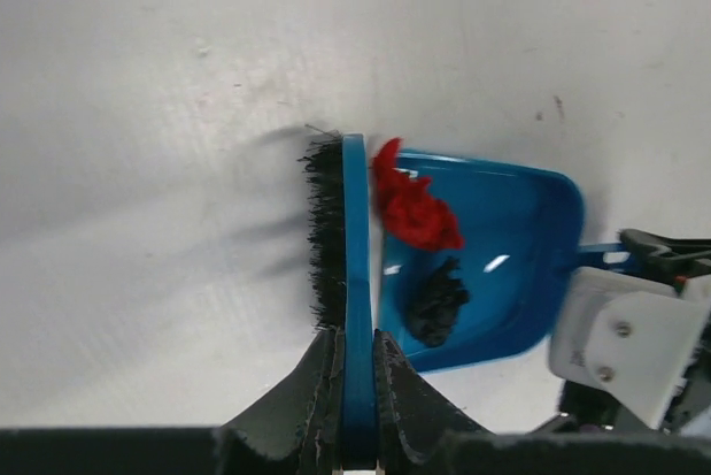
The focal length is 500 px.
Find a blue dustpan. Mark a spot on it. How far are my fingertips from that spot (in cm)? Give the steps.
Where the fingertips would meet: pixel (371, 340), depth: about 14.9 cm
Blue dustpan: pixel (516, 277), depth: about 31.4 cm
Forward = object depth - fingertip depth = 31.4 - 14.9 = 16.5 cm
Right of the fingertips: about 8.9 cm
Down from the fingertips: about -1.9 cm
Straight-line distance = sqrt(forward^2 + right^2 + down^2) = sqrt(16.5^2 + 8.9^2 + (-1.9)^2) = 18.8 cm
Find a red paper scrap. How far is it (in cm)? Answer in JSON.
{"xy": [415, 209], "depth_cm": 24.8}
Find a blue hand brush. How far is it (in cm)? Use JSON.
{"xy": [355, 265], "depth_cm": 13.6}
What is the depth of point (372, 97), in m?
0.231
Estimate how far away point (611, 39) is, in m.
0.291
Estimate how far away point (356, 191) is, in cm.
14.7
